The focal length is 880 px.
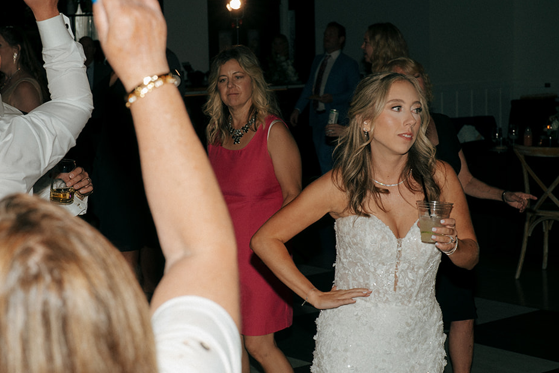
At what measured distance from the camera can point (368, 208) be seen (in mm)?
2848

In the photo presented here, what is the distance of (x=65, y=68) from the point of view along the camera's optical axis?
2.07 metres

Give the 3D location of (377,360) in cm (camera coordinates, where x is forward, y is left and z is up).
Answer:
(272, -30, -53)

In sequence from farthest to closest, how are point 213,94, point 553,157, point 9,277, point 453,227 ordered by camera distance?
point 553,157
point 213,94
point 453,227
point 9,277

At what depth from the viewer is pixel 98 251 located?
0.83 meters

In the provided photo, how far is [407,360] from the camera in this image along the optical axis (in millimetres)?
2738

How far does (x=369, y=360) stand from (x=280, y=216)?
1.79ft

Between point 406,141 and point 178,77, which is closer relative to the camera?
point 178,77

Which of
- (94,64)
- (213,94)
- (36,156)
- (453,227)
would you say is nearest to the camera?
(36,156)

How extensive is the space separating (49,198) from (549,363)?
2.92 m

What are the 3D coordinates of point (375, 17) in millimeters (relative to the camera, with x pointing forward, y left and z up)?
(12644, -1357, 2383)

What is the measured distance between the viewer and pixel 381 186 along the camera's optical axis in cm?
290

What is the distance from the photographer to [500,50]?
12.4 meters

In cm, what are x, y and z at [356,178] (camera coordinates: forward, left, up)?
(288, -25, 3)

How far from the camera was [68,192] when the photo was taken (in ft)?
8.90

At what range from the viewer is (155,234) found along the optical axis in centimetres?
496

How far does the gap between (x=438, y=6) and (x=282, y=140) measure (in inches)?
336

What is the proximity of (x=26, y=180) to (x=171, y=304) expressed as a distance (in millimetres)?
1085

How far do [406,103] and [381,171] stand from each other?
9.4 inches

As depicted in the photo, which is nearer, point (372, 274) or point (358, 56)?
point (372, 274)

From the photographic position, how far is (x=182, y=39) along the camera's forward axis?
1345cm

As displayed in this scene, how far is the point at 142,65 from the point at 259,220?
2575 millimetres

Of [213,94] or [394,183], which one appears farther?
[213,94]
